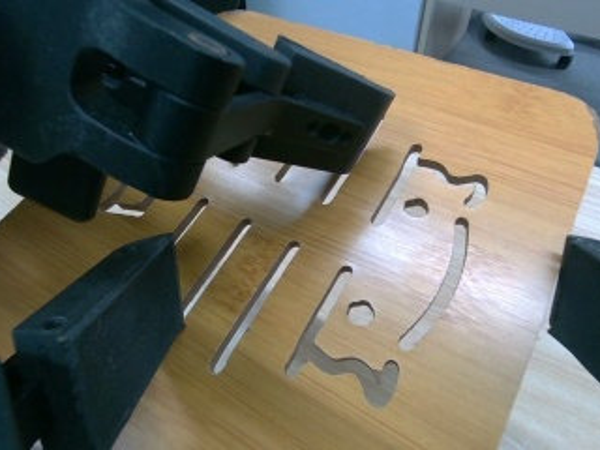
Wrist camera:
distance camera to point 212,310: 3.6 in
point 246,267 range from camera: 3.8 in
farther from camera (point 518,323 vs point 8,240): Point 8,240
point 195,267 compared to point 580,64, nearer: Point 195,267
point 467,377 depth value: 3.0 in
